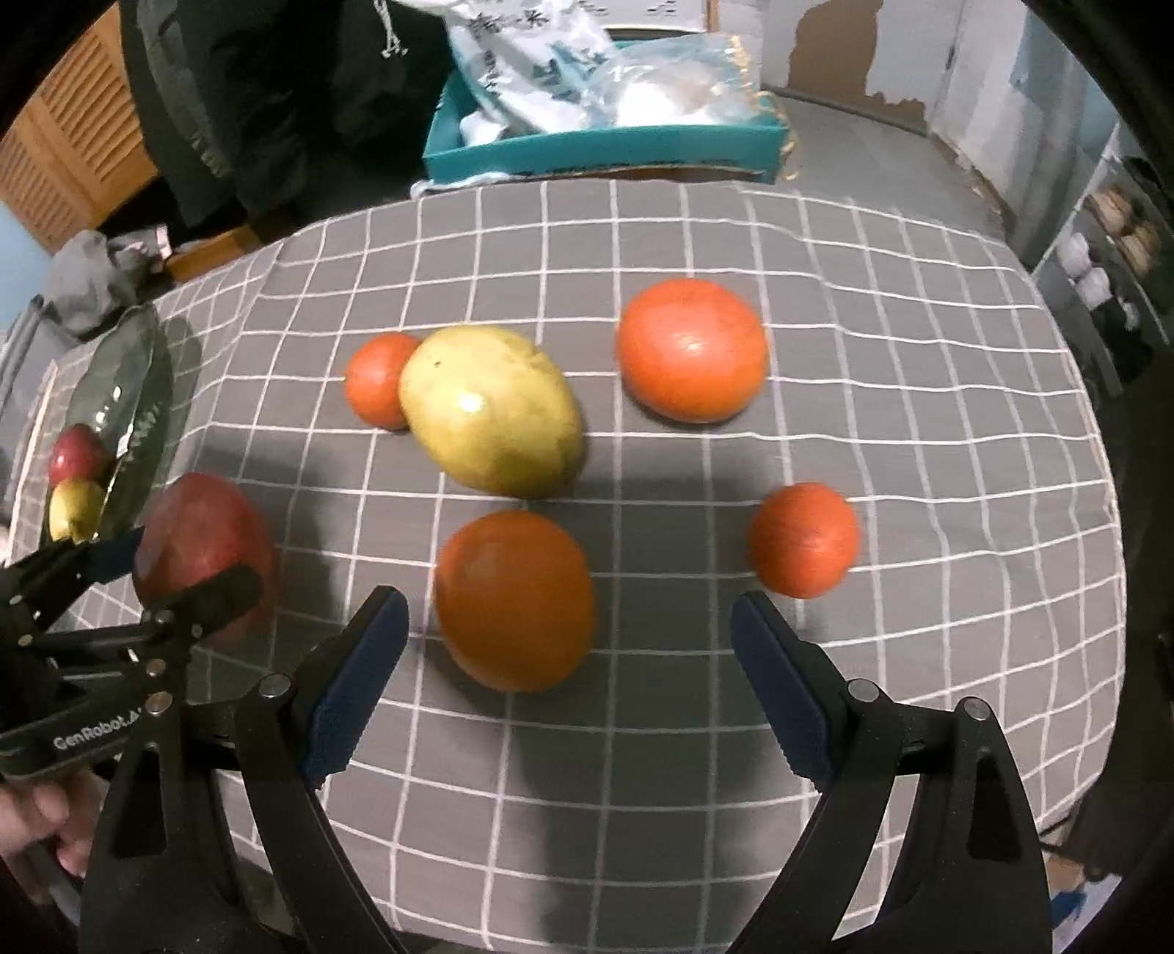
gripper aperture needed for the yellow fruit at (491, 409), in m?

Around 0.057 meters across.

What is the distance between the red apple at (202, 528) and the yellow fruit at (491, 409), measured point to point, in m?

About 0.120 meters, straight-line.

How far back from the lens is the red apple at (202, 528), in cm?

Close to 12.7 centimeters.

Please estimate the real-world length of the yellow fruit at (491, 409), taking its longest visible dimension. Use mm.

It comes to about 81 millimeters.

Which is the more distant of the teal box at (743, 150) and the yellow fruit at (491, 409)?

I'd go with the teal box.

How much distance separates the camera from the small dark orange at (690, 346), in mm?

Approximately 160 millimeters.

